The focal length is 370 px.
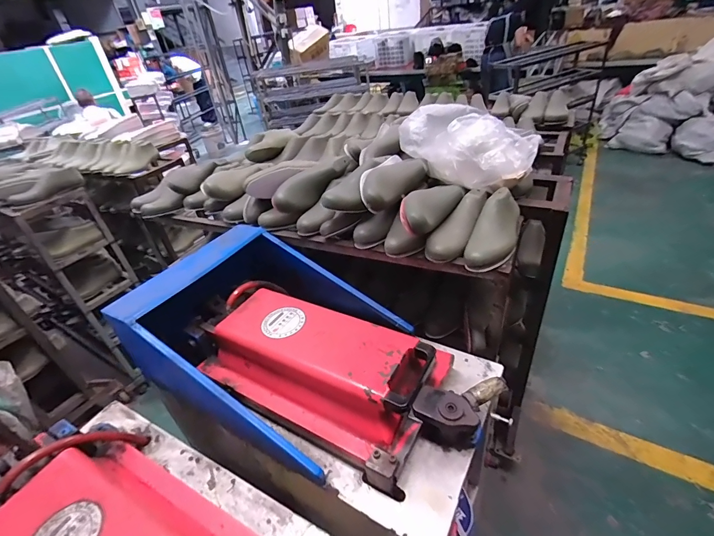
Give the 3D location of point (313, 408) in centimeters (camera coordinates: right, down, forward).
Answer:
(-8.3, 27.0, 70.6)

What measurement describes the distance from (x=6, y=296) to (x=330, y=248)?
136.2 cm

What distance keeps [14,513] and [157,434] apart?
0.247 meters

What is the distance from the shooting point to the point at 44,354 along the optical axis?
5.147ft

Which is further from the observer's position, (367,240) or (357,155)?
(357,155)

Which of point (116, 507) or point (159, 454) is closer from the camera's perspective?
point (116, 507)

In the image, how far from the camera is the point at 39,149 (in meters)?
2.084

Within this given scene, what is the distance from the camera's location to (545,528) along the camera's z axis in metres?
1.281

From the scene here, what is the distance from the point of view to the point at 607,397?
6.031 ft

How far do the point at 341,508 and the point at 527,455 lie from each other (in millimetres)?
1079

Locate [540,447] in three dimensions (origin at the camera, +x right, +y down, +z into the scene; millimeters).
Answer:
(732, 718, 1465)

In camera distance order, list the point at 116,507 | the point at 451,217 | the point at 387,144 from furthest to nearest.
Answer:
the point at 387,144
the point at 451,217
the point at 116,507

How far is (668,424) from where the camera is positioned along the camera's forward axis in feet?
5.549

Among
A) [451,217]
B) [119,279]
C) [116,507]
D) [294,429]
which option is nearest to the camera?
[116,507]

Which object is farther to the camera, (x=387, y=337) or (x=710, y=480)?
(x=710, y=480)

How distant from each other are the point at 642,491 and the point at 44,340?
2.452m

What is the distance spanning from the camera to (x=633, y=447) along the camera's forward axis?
1.488 meters

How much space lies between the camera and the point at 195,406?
2.613 feet

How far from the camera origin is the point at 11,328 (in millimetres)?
1451

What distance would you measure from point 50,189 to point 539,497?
224.4cm

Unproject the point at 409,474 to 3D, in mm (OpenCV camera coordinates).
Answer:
(92, 362, 646)

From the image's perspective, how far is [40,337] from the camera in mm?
1546

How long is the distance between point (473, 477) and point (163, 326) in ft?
2.818
